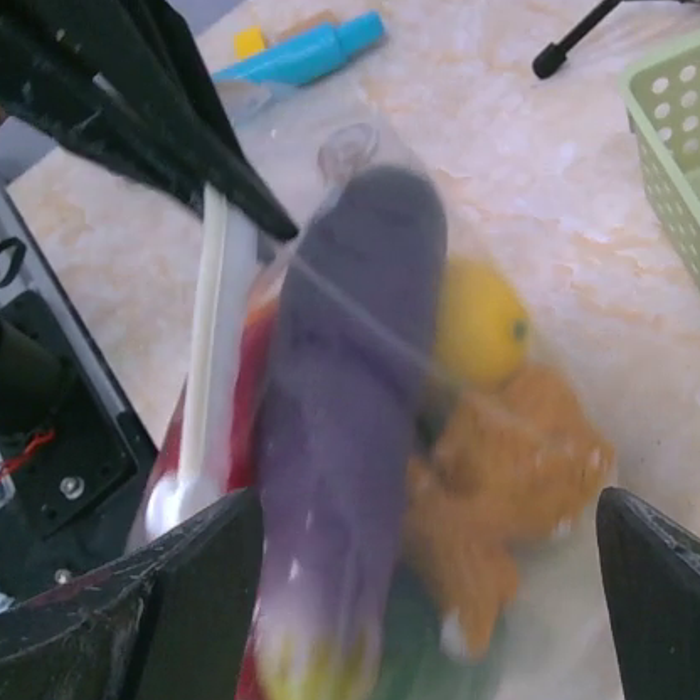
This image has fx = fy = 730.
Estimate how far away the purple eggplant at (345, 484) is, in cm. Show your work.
Physical size ~ 3.8 cm
Edges: (259, 471), (405, 494)
Apparent size = sqrt((405 - 259)**2 + (494 - 471)**2) = 148 px
Depth = focal length * physical size / apparent size = 730 * 3.8 / 148 = 18.7 cm
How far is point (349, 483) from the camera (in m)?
0.181
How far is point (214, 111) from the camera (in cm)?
20.3
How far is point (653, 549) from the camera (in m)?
0.111
